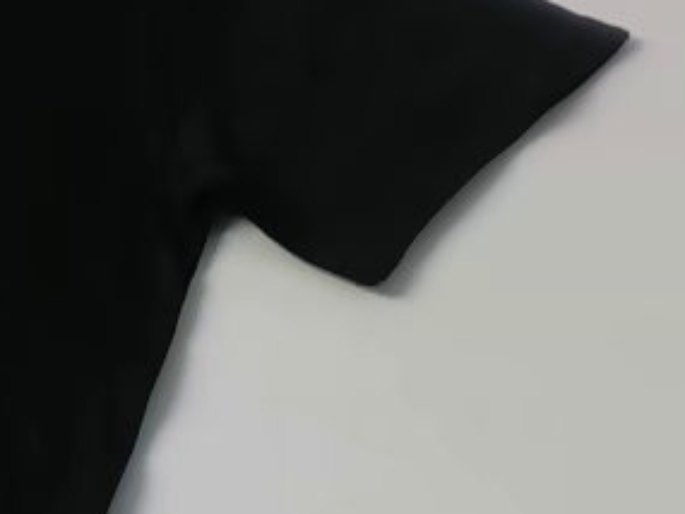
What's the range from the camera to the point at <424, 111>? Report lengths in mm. ~536 millimeters.
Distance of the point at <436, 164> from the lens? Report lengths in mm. ~519 millimeters.
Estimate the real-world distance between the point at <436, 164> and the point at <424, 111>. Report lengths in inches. ~1.1 inches.
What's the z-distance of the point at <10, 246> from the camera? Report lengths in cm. ~47.3 centimeters.
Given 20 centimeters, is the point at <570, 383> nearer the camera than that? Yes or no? No.
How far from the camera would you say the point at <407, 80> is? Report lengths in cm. ~54.7 centimeters.
